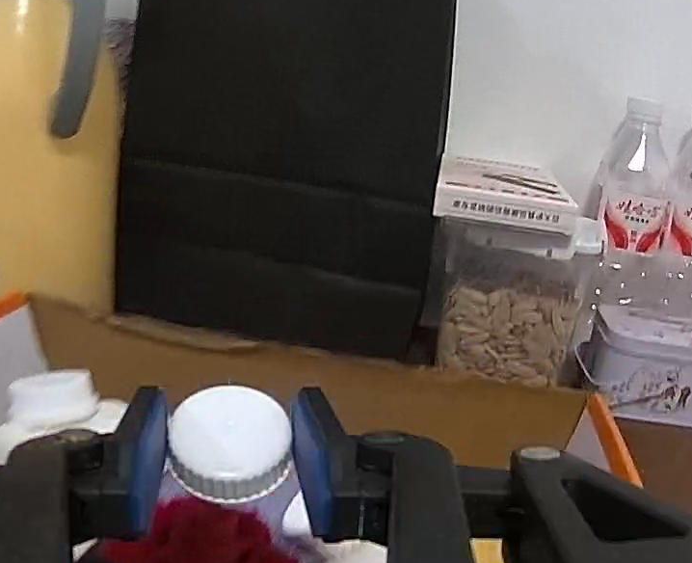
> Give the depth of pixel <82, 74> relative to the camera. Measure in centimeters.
39.2 centimeters.
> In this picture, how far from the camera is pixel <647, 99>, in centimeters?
57.2 centimeters.
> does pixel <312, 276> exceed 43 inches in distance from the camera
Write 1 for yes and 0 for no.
0
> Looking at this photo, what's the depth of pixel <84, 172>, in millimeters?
447 millimeters.
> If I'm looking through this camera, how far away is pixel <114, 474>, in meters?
0.094 meters.
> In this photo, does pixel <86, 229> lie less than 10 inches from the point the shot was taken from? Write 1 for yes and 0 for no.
0
